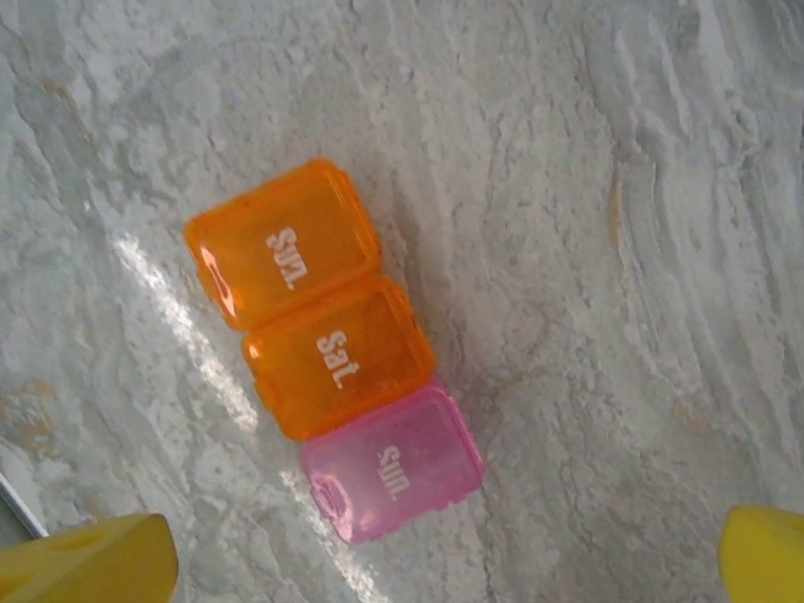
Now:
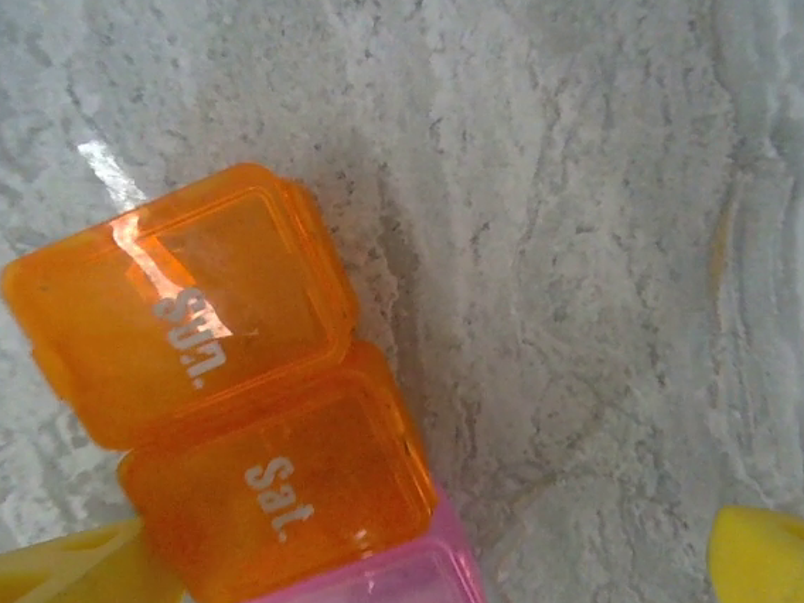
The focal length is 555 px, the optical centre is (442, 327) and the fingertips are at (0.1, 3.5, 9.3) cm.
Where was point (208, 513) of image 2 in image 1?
[294, 369]
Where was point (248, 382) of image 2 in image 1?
[319, 285]
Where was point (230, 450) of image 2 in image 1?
[308, 328]
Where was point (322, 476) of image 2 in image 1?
[363, 343]
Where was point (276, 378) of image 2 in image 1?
[336, 281]
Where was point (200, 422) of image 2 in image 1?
[291, 310]
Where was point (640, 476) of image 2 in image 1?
[582, 375]
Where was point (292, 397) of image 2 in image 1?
[345, 292]
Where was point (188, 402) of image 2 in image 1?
[284, 298]
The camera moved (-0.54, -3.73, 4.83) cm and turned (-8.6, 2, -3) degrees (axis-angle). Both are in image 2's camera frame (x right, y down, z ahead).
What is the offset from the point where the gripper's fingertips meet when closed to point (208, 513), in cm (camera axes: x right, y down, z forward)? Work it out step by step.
In image 1: (294, 369)
Lens distortion: small
Without the rotation = (294, 369) rotated by (8.6, -2, 3) degrees = (273, 277)
Disparity in y = 277 - 513 = -236 px
Pixels from centre = 277 - 327 = -50 px
Depth = (focal length · move down - pixels from centre · move ahead) / disparity = (555 · (-3.73) - (-50) · 4.83) / (-236) = (-2070.15 - (-241.5)) / (-236) = -1828.65 / (-236) = 7.7 cm
Right of the camera = (x - centre x) · depth / focal length = (208 - 442) · 7.7 / 555 = -3.2 cm
Down from the camera = (y - centre y) · depth / focal length = (513 - 327) · 7.7 / 555 = 2.6 cm
Offset = (right, down, depth) - fingertips = (-3.2, 2.6, 7.7) - (0.1, 3.5, 9.3) = (-3.3, -0.9, -1.6) cm
If I closed now, would that point be between the fingertips? maybe
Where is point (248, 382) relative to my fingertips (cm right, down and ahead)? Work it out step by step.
In image 1: (319, 285)
Lens distortion: small
Without the rotation = (319, 285) rotated by (8.6, -2, 3) degrees = (300, 192)
Disparity in y = 192 - 382 = -190 px
Pixels from centre = 192 - 327 = -135 px
Depth = (focal length · move down - pixels from centre · move ahead) / disparity = (555 · (-3.73) - (-135) · 4.83) / (-190) = (-2070.15 - (-652.05)) / (-190) = -1418.1 / (-190) = 7.5 cm
Right of the camera = (x - centre x) · depth / focal length = (248 - 442) · 7.5 / 555 = -2.6 cm
Down from the camera = (y - centre y) · depth / focal length = (382 - 327) · 7.5 / 555 = 0.7 cm
Offset = (right, down, depth) - fingertips = (-2.6, 0.7, 7.5) - (0.1, 3.5, 9.3) = (-2.7, -2.8, -1.8) cm
If I closed now, would that point be between the fingertips? no
